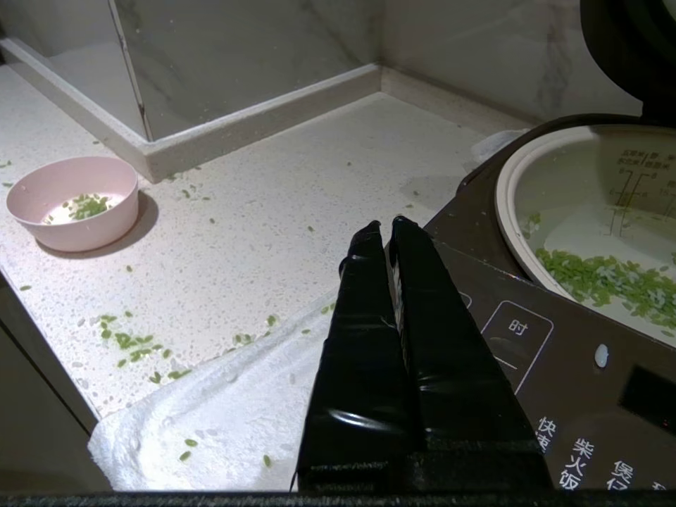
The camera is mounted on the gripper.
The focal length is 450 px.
Please tell me the depth of the green grains near (x=651, y=300) as seen from the camera. Give it in cm. roughly 32 cm
Please tell me the depth of the soft white cloth near (x=222, y=415) as seen from the camera. Give it in cm. roughly 33 cm
Please tell me the depth of the rice cooker near (x=580, y=379) as seen from the camera. Give it in cm. roughly 13 cm
Please tell me the depth of the point at (x=255, y=383) as seen from the camera. Give it in cm. roughly 34 cm
